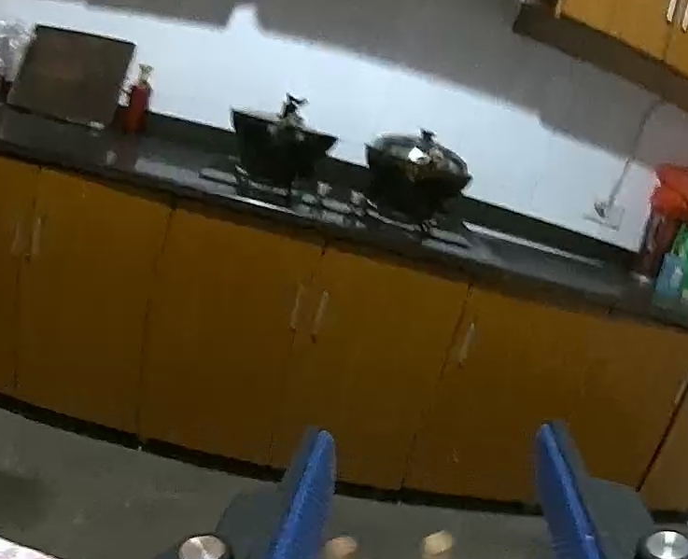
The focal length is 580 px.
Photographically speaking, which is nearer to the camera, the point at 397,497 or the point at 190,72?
the point at 397,497

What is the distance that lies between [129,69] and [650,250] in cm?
194.8

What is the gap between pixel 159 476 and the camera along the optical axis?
1453 mm

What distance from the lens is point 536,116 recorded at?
6.136 feet

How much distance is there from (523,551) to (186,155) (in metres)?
1.53

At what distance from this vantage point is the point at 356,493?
63.28 inches

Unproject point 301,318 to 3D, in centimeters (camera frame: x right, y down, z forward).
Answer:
(-10.4, 9.6, 142.1)

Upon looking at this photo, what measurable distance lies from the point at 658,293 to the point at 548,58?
0.90m

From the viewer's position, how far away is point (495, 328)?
4.773 ft

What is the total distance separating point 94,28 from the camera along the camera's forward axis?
1718 millimetres

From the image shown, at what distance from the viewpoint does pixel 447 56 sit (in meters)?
1.81

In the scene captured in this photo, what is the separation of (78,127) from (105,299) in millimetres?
631

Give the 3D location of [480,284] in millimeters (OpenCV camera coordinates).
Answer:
(341, 11, 1421)

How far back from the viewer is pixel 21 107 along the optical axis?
5.549ft

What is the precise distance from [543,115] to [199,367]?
1.40m

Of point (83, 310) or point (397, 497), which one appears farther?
point (397, 497)

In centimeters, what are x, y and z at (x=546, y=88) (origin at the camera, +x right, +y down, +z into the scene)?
(68.9, -67.7, 184.7)

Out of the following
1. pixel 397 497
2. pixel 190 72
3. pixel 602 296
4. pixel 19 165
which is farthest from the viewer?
pixel 190 72

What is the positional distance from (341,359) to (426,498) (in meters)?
0.56

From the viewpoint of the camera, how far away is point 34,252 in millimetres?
1338

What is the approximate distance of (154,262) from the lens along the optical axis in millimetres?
1364

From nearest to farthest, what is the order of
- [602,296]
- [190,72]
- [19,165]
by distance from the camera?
[19,165], [602,296], [190,72]
